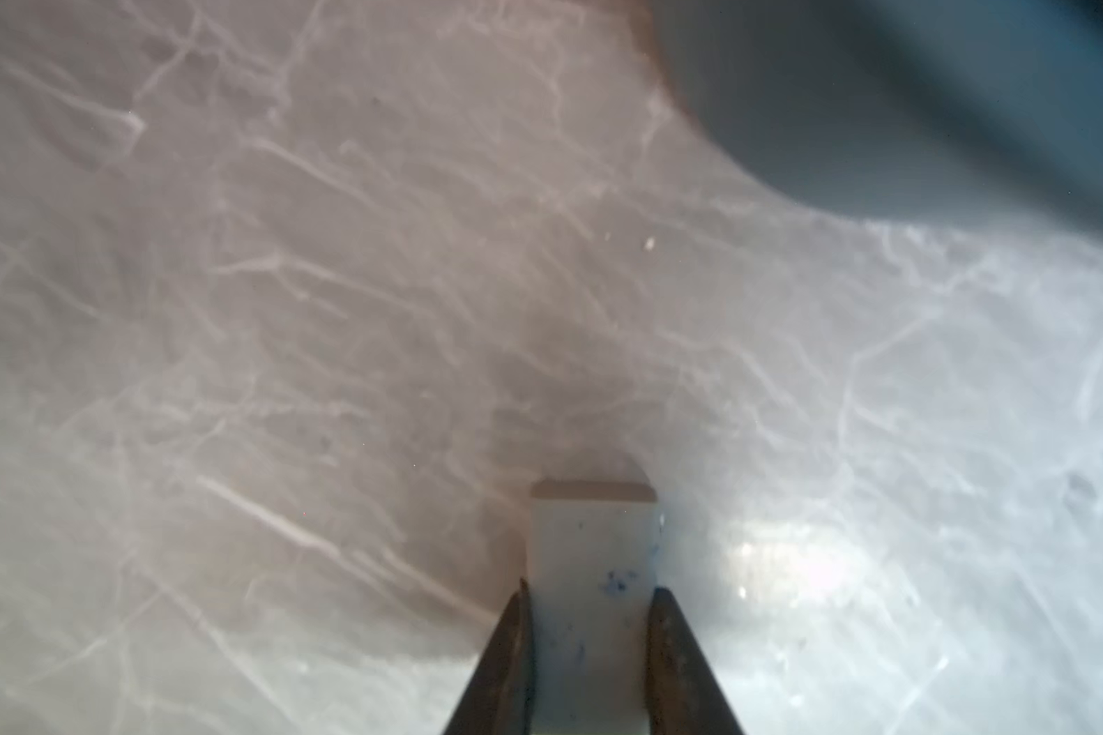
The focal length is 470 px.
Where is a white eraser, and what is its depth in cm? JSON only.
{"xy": [597, 521], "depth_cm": 8.6}
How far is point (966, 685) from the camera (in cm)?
9.9
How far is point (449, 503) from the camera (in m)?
0.097
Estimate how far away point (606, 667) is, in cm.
8.6
